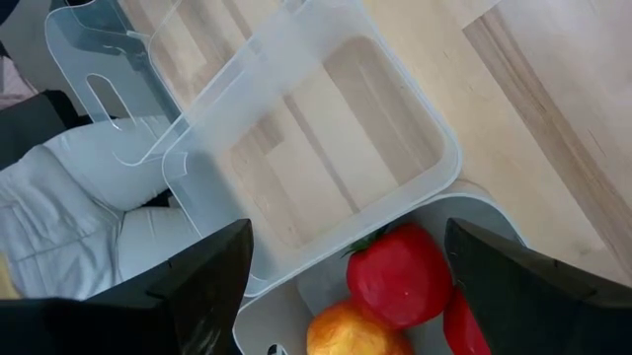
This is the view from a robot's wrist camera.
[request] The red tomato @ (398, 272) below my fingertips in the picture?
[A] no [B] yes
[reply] B
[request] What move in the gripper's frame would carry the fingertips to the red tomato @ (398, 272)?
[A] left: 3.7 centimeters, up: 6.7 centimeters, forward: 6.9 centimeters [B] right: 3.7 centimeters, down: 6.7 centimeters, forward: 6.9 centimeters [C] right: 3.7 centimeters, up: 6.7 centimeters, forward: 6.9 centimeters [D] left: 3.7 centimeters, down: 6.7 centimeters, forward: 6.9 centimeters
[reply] B
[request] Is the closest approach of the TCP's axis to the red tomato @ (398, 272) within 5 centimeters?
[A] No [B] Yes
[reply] A
